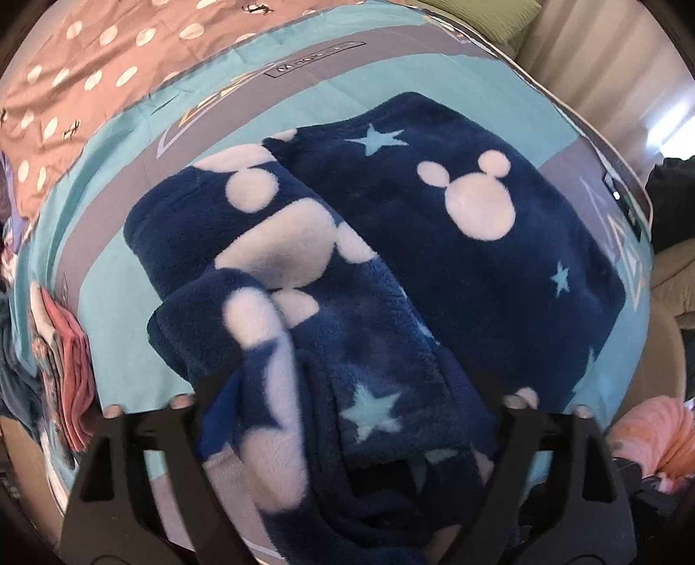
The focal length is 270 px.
(1) I'm trying to figure out how much farther back point <382, 74> is than point <509, 404>. Any idea? Report lengths in cm. Digits only.
Solution: 20.9
(2) From where the camera sits, does point <399, 230> lie nearer than point <476, 116>? Write 1 for yes and 0 for no.
Solution: 1
(3) How far into the scene is point <499, 294>, counting from the camera? Report lengths in cm. Digits only.
Solution: 15.8
(4) Measure how far point <382, 74> and point <320, 398> are from each other. Report lengths in cm. Digits only.
Solution: 36.7
